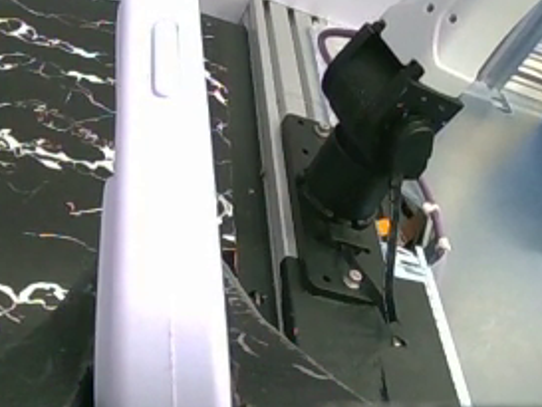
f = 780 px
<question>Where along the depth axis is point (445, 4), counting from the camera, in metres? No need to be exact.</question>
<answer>0.50m</answer>
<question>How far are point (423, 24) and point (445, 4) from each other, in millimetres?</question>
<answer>18mm</answer>
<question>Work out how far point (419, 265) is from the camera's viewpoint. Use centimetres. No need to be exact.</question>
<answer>64cm</answer>
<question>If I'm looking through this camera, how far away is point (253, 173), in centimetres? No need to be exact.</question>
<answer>64cm</answer>
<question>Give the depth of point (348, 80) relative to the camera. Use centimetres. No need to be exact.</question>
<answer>55cm</answer>
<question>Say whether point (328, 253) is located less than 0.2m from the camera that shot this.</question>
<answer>nope</answer>
